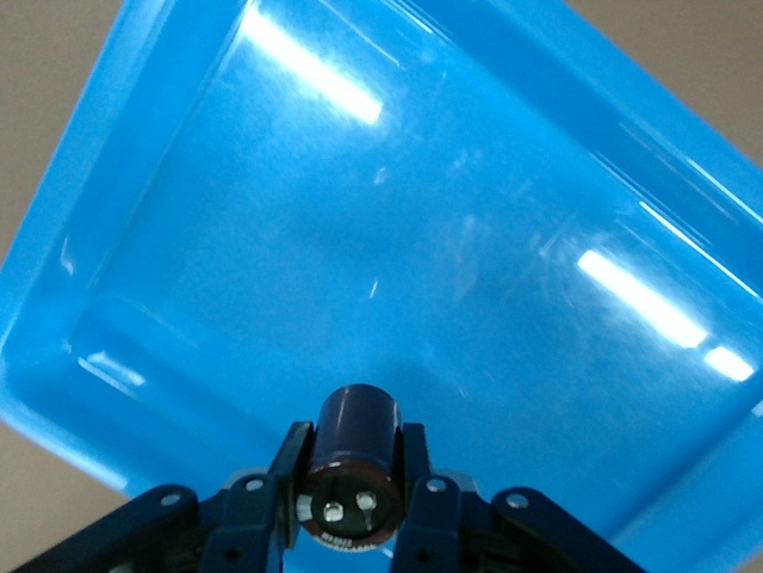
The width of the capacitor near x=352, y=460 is 27 millimeters.
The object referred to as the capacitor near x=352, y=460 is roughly 50 millimeters long.
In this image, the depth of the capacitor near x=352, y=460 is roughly 123 millimeters.
